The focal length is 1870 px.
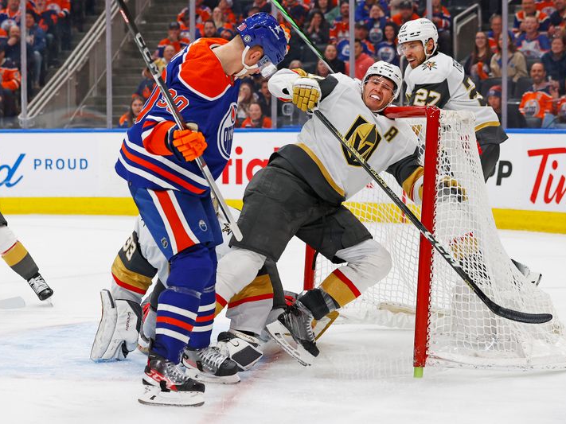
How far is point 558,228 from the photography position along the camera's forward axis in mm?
13342

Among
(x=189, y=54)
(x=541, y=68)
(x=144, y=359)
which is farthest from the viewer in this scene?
(x=541, y=68)

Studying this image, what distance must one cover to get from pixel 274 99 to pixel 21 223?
8.05 feet

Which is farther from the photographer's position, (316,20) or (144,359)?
(316,20)

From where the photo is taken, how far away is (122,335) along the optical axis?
6180 mm

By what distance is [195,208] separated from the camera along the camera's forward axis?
5426 mm

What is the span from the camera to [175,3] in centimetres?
1755

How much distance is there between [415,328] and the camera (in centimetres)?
594

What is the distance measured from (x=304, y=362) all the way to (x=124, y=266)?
2.24 feet

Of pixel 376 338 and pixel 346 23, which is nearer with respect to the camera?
pixel 376 338

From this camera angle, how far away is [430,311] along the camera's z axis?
5.97 m

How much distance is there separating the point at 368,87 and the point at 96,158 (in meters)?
9.51

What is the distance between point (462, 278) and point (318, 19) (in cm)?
1033

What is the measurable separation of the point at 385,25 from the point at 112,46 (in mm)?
2516

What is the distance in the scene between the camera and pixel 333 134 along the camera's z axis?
20.6 ft

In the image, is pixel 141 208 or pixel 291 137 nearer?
pixel 141 208

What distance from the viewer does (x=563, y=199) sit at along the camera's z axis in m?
13.3

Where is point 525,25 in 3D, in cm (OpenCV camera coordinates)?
(196, -152, 1514)

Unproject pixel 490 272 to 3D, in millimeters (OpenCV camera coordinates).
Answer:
(702, 204, 6312)

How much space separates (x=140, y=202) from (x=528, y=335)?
62.4 inches

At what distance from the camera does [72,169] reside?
15705 mm

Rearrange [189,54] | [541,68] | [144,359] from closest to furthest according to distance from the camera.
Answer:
[189,54]
[144,359]
[541,68]

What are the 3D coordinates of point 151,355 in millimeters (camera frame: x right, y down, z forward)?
(-373, 407, 5309)
